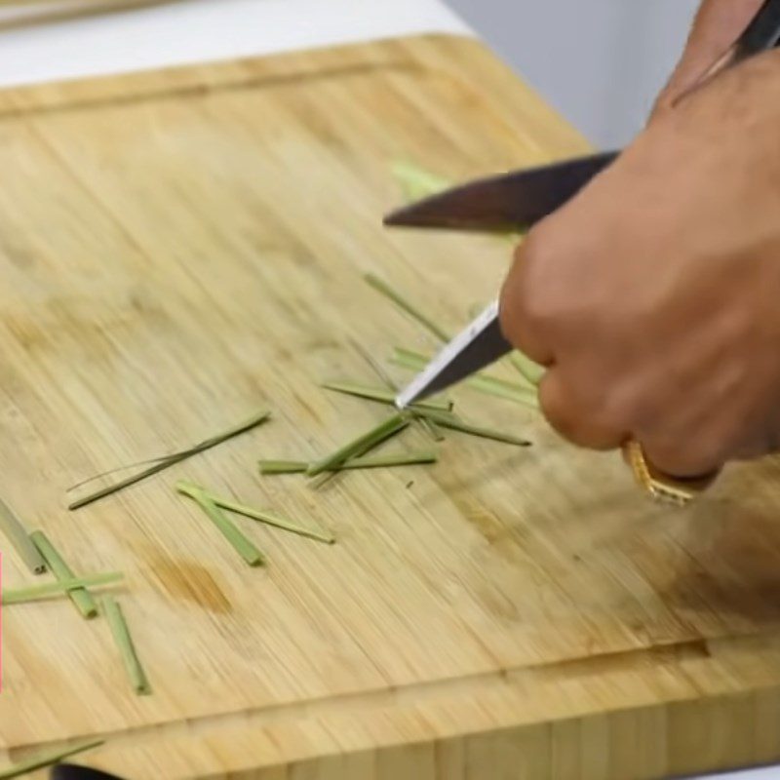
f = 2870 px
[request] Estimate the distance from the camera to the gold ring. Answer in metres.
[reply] 0.631
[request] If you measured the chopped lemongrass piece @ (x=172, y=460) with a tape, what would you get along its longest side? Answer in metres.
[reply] 0.053
